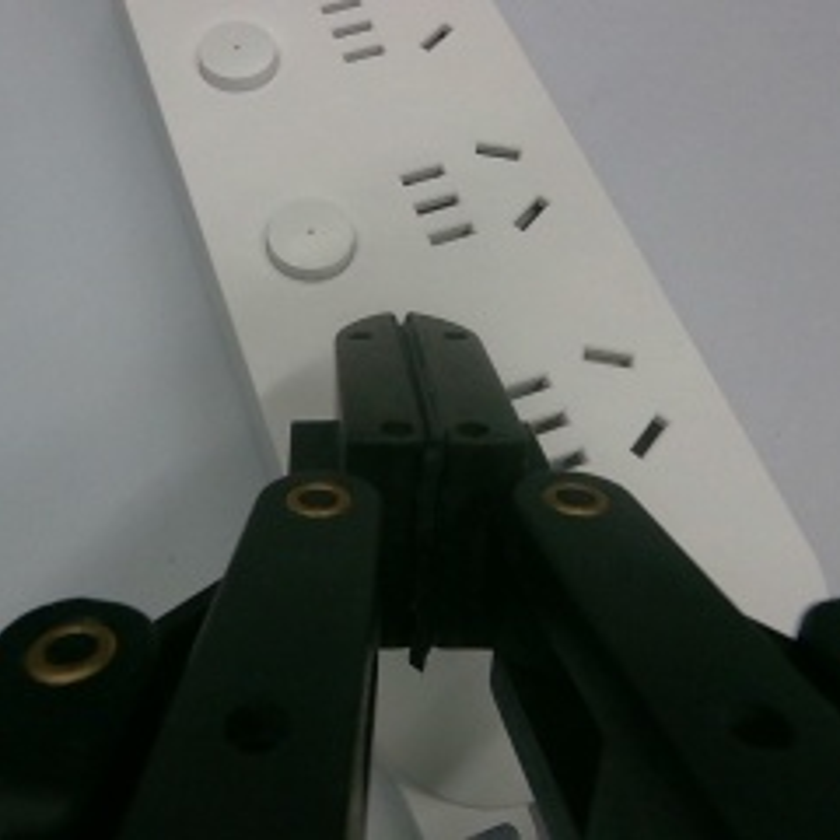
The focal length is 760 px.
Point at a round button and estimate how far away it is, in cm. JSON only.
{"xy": [236, 54], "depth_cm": 14.1}
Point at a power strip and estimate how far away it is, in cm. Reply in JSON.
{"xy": [393, 190], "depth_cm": 13.2}
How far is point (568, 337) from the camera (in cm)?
12.2
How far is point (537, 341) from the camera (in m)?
0.121
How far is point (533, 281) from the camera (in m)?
0.126
